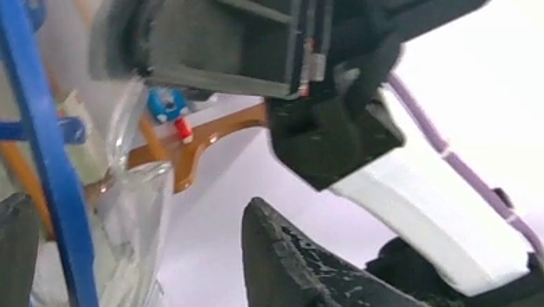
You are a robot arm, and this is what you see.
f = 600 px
Input: is pixel (543,168) closer than 0.43m to the camera
Output: no
Input: Which is more close to camera, pixel (536,285) or pixel (230,22)?
Output: pixel (230,22)
Input: Please estimate how far pixel (270,184) lies from pixel (230,22).
Output: 0.673m
Input: Guess how far pixel (192,279) is from the lens.
Output: 0.909m
Input: At what distance from the camera does pixel (270,184) appear?
Output: 0.839m
